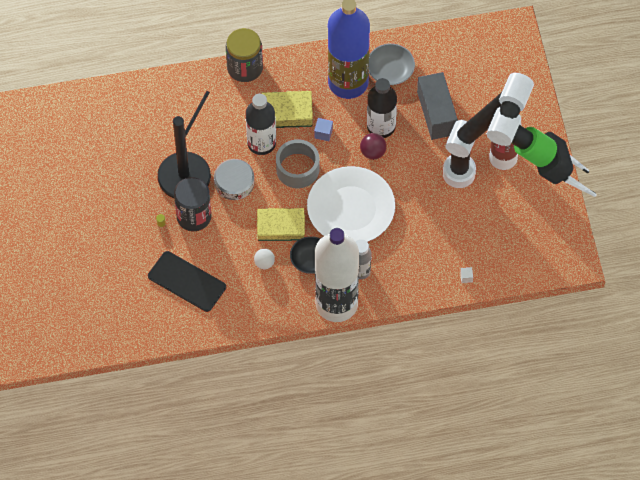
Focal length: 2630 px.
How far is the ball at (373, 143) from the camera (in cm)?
556.3
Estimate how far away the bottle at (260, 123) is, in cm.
553.2
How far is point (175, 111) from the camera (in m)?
5.65
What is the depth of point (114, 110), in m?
5.65
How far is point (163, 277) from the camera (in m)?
5.46
